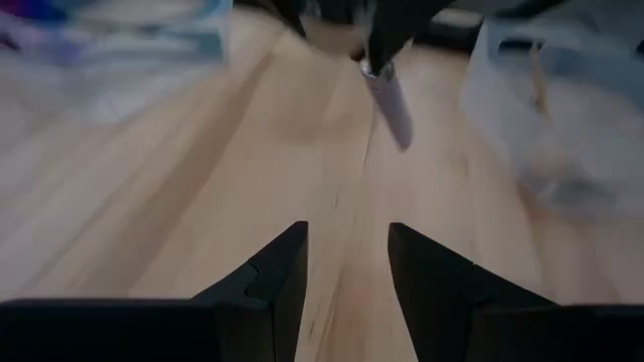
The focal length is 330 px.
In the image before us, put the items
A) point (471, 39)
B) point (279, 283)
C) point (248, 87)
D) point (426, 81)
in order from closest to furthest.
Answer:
point (279, 283) → point (248, 87) → point (426, 81) → point (471, 39)

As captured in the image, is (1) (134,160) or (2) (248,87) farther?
(2) (248,87)

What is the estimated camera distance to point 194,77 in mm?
333

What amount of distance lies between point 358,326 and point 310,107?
0.214 m

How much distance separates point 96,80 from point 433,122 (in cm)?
33.2

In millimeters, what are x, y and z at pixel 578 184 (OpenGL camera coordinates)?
(199, 0, -253)

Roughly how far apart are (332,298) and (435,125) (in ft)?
0.717

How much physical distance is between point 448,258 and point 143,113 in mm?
291

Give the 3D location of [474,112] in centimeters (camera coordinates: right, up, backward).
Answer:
(16.2, 7.8, -35.0)

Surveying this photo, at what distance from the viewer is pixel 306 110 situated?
32.1 centimetres

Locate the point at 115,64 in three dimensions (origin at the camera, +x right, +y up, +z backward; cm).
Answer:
(-21.3, 12.2, -32.9)

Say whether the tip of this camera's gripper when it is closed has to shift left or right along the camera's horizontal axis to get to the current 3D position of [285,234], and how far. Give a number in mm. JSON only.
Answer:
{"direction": "left", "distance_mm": 21}

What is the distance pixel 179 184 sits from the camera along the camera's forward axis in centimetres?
23.5

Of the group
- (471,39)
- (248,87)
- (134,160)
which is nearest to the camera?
(134,160)

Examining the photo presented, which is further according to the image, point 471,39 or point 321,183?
point 471,39

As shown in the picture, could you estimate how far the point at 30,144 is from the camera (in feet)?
0.791

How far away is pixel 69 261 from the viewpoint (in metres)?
0.185

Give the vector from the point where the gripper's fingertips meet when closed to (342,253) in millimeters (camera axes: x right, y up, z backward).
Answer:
(2, -27, -106)

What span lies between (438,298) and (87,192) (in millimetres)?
239

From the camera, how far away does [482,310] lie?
57mm

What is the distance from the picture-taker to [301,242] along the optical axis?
0.288ft

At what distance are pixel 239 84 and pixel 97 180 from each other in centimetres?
16.3

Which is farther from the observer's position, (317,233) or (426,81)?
(426,81)

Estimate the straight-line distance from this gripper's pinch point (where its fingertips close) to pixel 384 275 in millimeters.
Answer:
110

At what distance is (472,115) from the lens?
35.3 cm

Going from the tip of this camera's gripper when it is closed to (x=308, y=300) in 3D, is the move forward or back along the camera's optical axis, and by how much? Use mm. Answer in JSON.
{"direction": "forward", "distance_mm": 81}

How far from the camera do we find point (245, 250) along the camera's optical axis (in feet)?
0.677
